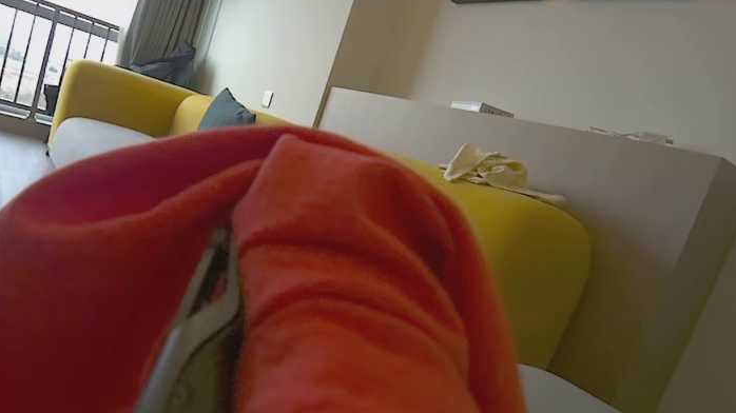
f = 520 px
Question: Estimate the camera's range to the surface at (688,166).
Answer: It's about 1204 millimeters away.

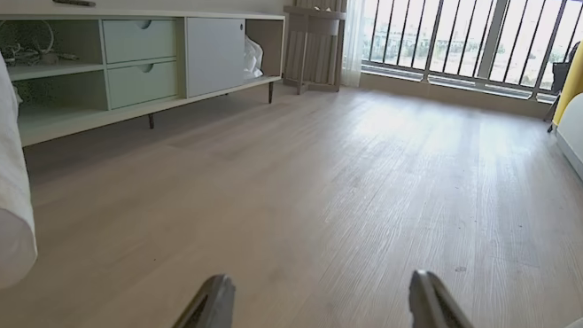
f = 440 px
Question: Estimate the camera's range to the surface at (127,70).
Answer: It's about 1624 millimeters away.

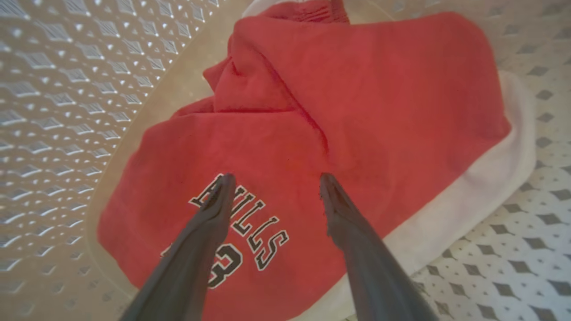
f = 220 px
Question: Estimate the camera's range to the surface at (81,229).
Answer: It's about 131 millimeters away.

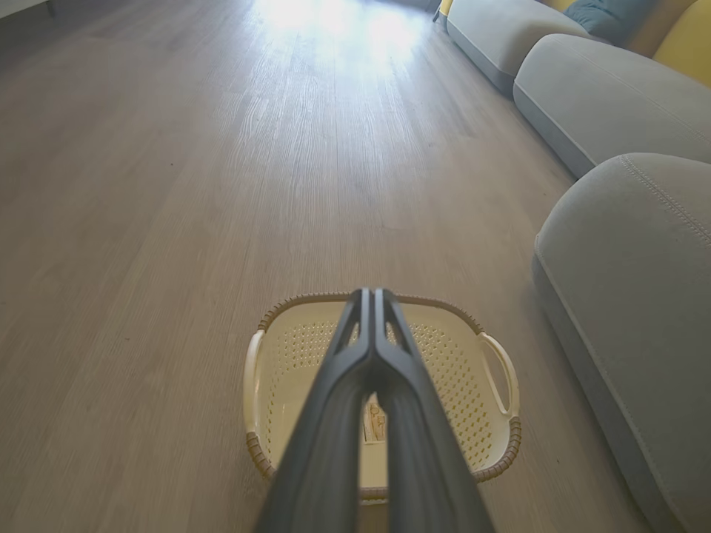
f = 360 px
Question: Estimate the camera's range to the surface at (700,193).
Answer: It's about 453 millimeters away.

